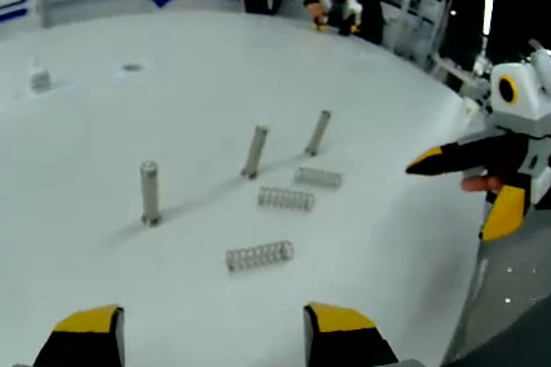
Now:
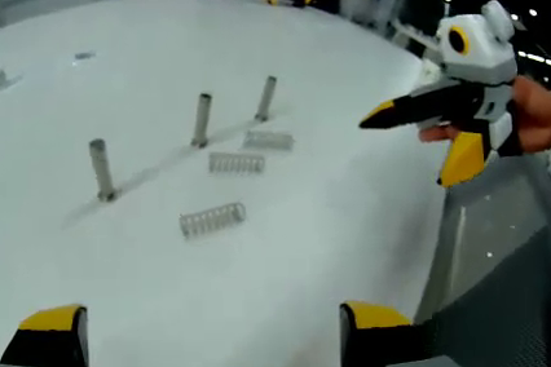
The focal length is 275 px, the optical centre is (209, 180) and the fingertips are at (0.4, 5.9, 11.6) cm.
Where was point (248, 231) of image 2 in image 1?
[294, 271]
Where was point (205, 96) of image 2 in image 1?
[261, 129]
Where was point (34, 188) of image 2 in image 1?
[74, 201]
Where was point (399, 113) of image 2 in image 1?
[445, 160]
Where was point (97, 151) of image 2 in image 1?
[148, 174]
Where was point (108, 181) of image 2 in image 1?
[154, 205]
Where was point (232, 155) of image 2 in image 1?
[282, 190]
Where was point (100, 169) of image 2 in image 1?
[148, 192]
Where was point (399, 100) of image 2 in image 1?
[446, 146]
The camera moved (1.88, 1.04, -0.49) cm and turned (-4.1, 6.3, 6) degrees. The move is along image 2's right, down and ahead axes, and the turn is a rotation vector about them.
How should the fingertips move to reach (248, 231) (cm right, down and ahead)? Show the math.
In image 1: (294, 271)
Lens distortion: too large to triangulate
Depth by eye ≈ 22.0 cm
Right of the camera = (x - centre x) · depth / focal length = (248 - 209) · 22.0 / 275 = 3.1 cm
Down from the camera = (y - centre y) · depth / focal length = (231 - 180) · 22.0 / 275 = 4.1 cm
From the fingertips = (right, down, depth) - fingertips = (3.1, 4.1, 22.0) - (0.4, 5.9, 11.6) = (2.7, -1.8, 10.4) cm
Is that point where the fingertips would close? no
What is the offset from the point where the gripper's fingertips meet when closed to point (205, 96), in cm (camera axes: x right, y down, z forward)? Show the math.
In image 1: (261, 129)
Lens distortion: too large to triangulate
Depth by eye ≈ 25.1 cm
Right of the camera ≈ -0.4 cm
Down from the camera ≈ -8.0 cm
From the fingertips = (right, down, depth) - fingertips = (-0.4, -8.0, 25.1) - (0.4, 5.9, 11.6) = (-0.8, -13.9, 13.5) cm
Is that point where the fingertips would close? no
